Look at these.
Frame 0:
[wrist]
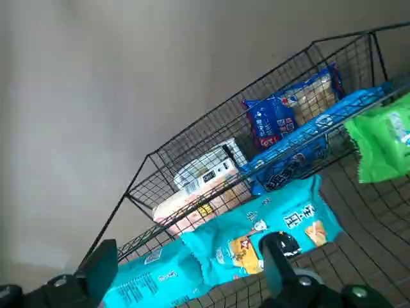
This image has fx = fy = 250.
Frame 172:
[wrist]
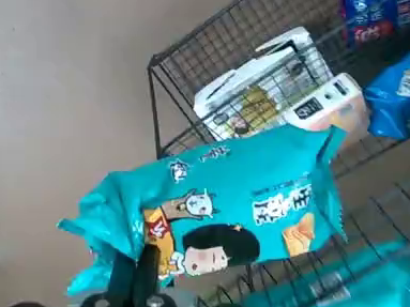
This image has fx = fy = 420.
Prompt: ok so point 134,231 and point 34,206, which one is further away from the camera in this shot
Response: point 34,206

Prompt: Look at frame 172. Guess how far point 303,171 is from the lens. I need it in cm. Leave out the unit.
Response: 15.5

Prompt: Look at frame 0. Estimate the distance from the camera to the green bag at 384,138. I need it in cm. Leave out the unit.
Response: 16.8

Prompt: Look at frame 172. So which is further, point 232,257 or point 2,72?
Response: point 2,72

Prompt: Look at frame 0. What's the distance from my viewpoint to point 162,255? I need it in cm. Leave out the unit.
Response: 21.5

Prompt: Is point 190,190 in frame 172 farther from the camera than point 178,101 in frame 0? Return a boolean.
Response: false

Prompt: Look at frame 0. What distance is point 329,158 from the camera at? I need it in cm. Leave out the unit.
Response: 36.7

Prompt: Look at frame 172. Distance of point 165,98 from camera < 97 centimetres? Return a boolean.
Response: true

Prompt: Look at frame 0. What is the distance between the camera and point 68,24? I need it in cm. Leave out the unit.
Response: 58.0

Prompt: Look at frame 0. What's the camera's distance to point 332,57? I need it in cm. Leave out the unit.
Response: 50.9

